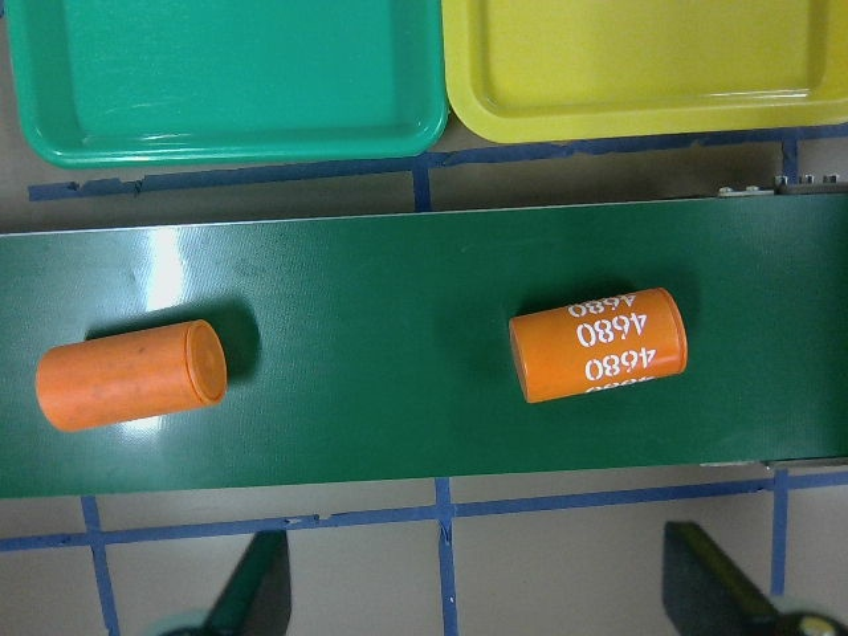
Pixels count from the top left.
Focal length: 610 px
teleop check: sideways distance from claw to the green tray at (151, 80)?
From here, 0.182 m to the left.
Tool tip moves 0.45 m along its heading. Still short of the green tray at (151, 80) afterwards? (yes/no)
no
Along the gripper frame's vertical axis, how far is the green tray at (151, 80) from where the gripper points?
Just 0.184 m up.
